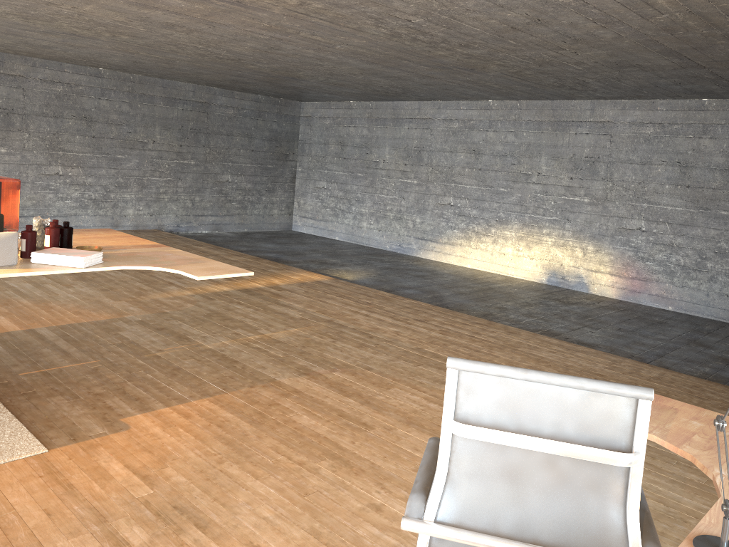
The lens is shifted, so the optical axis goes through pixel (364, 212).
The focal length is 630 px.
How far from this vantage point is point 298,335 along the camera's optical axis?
16.7ft

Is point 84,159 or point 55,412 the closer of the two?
point 55,412

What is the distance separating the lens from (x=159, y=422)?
327cm

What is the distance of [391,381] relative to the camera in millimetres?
4184

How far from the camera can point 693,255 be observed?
25.0 feet

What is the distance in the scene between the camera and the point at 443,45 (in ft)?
18.3

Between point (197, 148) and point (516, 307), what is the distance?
6429 millimetres

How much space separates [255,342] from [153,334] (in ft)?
2.55

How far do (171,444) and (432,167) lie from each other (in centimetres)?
781

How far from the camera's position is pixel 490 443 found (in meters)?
1.43

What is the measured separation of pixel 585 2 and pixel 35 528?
3.85m

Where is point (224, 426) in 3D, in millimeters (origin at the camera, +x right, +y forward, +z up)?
(-733, 3293, -1120)

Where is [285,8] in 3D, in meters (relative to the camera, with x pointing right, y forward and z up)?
(-0.59, 4.67, 1.51)

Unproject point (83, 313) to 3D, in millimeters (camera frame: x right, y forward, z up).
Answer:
(-2313, 5176, -834)

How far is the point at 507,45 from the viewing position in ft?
17.5

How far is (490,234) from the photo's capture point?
9.58 metres

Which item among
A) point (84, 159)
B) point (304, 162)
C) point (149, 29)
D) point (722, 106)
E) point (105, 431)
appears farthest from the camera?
point (304, 162)

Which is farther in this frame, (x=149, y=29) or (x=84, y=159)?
(x=84, y=159)

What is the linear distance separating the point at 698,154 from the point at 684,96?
73 centimetres

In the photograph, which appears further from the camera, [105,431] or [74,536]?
[105,431]

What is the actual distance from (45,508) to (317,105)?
408 inches

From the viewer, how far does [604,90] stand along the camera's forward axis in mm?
7514

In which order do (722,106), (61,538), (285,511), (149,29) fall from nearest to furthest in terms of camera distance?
(61,538) → (285,511) → (149,29) → (722,106)
